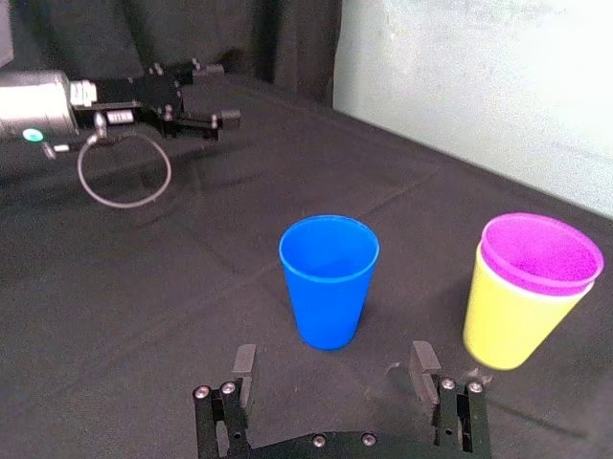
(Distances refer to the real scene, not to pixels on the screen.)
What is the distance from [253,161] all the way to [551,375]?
403 millimetres

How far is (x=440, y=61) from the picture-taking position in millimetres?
753

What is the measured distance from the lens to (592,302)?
309mm

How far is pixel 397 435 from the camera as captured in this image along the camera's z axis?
228mm

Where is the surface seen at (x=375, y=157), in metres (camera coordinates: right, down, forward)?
(0.090, -0.107, 0.517)

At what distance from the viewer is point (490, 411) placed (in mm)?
238

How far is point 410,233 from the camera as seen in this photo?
1.258 feet

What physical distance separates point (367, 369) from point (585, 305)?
194mm

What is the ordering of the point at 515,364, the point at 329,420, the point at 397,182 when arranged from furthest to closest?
the point at 397,182 → the point at 515,364 → the point at 329,420

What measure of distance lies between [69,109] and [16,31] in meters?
0.44

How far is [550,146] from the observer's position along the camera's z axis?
65.3 cm

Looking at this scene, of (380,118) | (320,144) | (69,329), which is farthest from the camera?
(380,118)

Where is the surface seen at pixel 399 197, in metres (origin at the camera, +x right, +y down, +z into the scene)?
(0.104, -0.044, 0.437)

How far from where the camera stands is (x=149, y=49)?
744 millimetres

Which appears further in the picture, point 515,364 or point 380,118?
point 380,118

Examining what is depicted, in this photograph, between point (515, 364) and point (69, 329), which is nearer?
point (515, 364)

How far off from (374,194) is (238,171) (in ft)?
0.58

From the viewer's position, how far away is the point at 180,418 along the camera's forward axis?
0.781 feet

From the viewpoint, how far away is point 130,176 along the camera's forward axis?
481 millimetres

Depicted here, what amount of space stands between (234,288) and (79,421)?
140mm

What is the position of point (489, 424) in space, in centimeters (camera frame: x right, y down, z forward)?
(11.2, 11.8, 23.2)

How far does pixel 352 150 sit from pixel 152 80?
0.27 meters

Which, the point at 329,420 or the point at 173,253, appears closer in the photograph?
the point at 329,420
